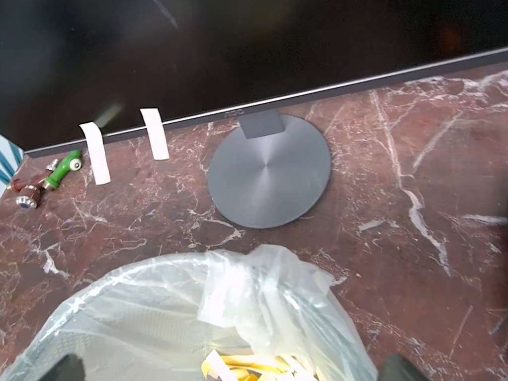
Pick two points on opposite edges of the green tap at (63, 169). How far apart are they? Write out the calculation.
True size: about 9.4 cm
Opposite edges: (45, 188), (80, 154)
Size in the image = sqrt((80 - 45)^2 + (188 - 154)^2) = 49 px
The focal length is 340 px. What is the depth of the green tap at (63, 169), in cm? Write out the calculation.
Depth = focal length * true size / size in the image = 340 * 9.4 / 49 = 65.2 cm
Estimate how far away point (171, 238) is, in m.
0.54
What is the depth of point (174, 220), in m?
0.56
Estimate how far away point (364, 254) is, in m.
0.43
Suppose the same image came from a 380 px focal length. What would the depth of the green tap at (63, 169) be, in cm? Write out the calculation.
Depth = focal length * true size / size in the image = 380 * 9.4 / 49 = 72.9 cm
